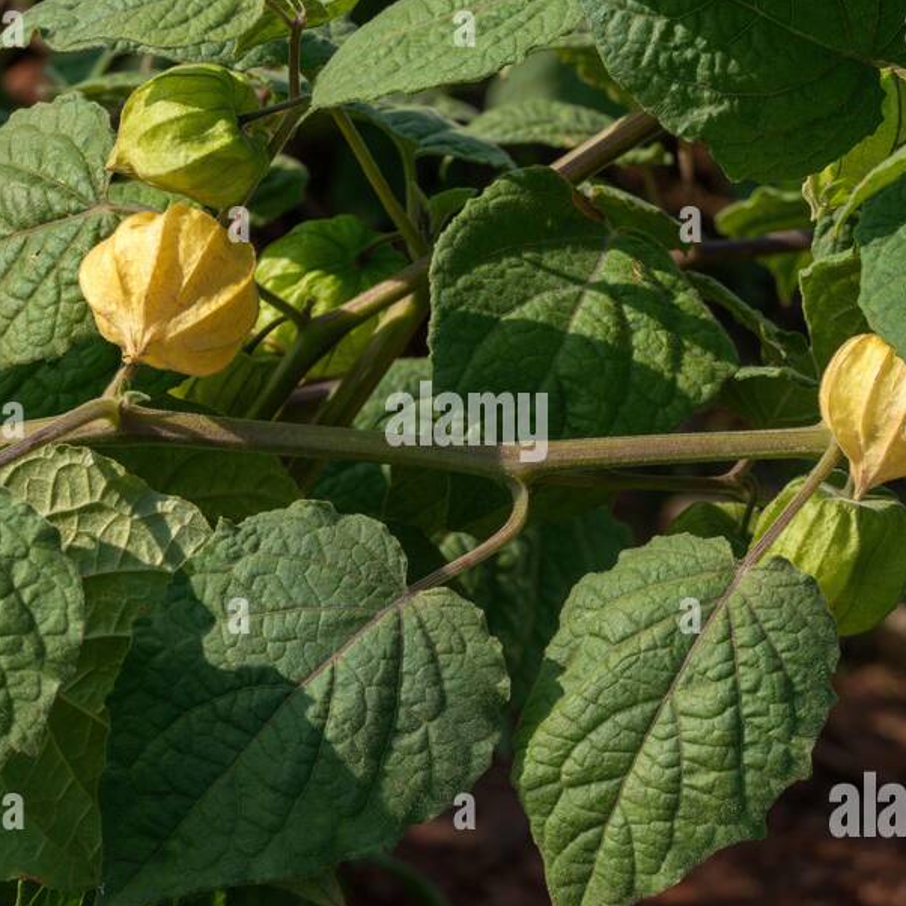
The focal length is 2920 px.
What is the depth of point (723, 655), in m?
0.564
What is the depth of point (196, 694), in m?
0.558
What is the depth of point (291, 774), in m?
0.554
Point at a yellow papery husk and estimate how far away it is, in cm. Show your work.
Pixel: (172, 291)
Endpoints: (94, 247), (249, 331)
Apparent size = √((249 - 94)² + (331 - 247)²) = 176 px
Actual size ≈ 3.5 cm
Distance from the camera = focal length · actual size / apparent size = 2920 · 3.5 / 176 = 58.1 cm
